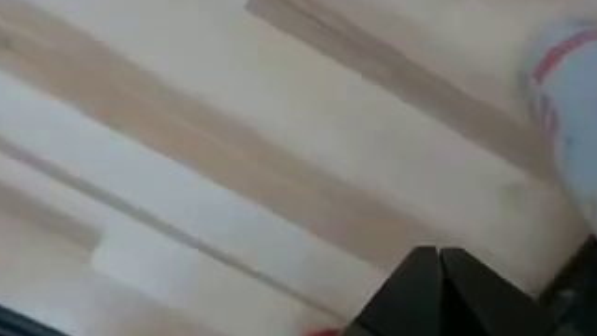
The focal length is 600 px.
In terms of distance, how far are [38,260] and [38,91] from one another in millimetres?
104

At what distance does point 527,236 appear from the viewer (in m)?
0.31

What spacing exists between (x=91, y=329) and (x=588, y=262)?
291 millimetres

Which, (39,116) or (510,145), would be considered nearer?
(510,145)

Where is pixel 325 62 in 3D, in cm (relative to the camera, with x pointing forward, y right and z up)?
(28.8, 1.4, 5.0)

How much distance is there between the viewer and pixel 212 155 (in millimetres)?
320

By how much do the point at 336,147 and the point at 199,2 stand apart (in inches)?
3.71

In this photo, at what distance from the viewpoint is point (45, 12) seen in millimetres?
302

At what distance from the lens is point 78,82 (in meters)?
0.32

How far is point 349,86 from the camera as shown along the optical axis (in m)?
0.29

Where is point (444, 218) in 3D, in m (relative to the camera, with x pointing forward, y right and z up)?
(0.313, 0.078, -0.027)

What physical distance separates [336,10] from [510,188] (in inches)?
4.94

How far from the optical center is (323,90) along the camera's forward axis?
295 mm

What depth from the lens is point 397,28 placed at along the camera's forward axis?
27.6 cm

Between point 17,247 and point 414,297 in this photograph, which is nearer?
point 414,297

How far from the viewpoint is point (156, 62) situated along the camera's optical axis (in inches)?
11.94

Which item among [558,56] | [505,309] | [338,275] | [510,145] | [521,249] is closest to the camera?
[505,309]

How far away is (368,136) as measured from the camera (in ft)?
0.99

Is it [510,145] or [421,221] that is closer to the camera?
[510,145]

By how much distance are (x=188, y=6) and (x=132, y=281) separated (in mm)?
164

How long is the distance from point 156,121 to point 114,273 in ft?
0.33

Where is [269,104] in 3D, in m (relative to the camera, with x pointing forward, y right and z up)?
(0.303, -0.013, 0.031)

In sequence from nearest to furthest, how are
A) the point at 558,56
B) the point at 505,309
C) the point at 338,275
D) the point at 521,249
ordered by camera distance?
the point at 505,309
the point at 558,56
the point at 521,249
the point at 338,275
